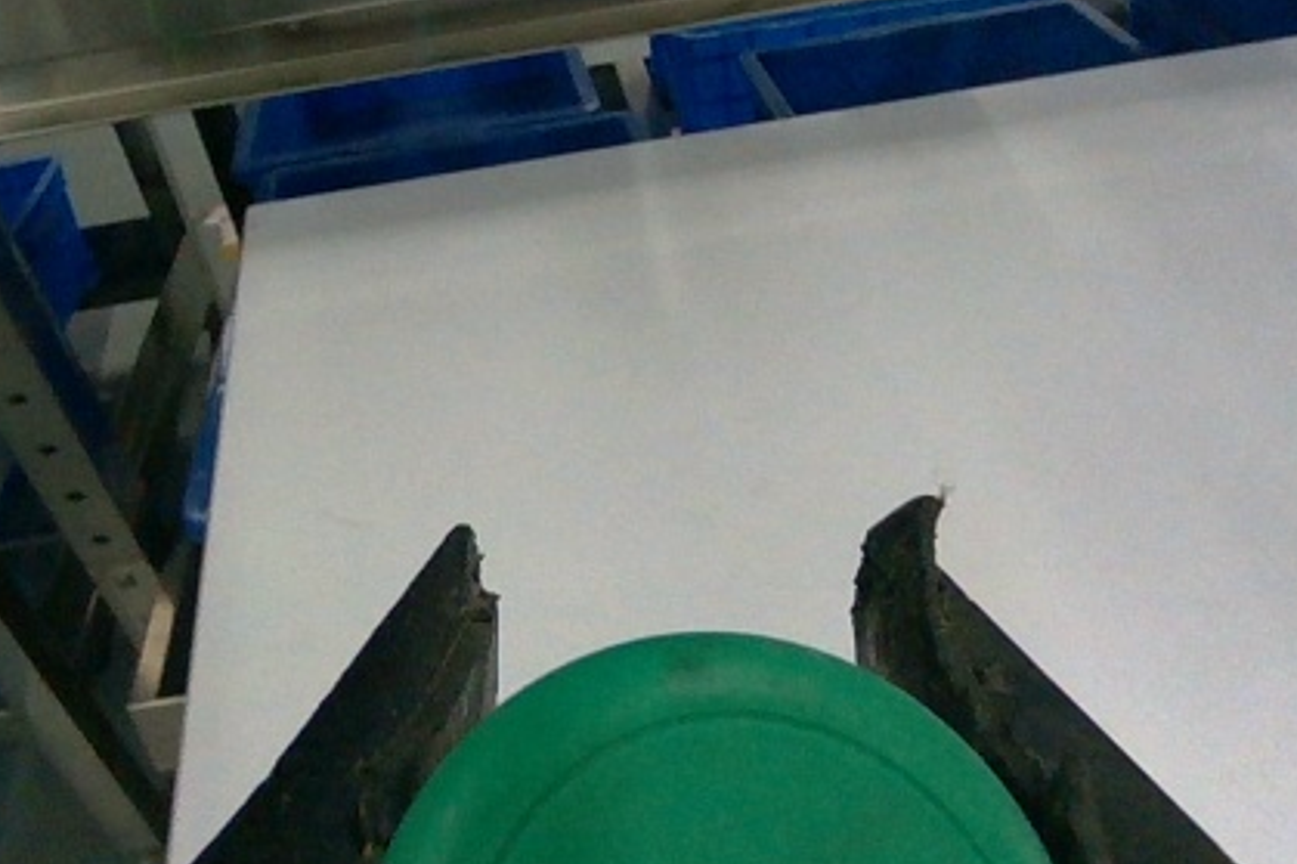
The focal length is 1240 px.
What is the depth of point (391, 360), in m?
0.49
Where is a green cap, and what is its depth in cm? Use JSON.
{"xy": [713, 816], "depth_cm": 6.5}
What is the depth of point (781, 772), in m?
0.07
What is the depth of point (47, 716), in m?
0.93
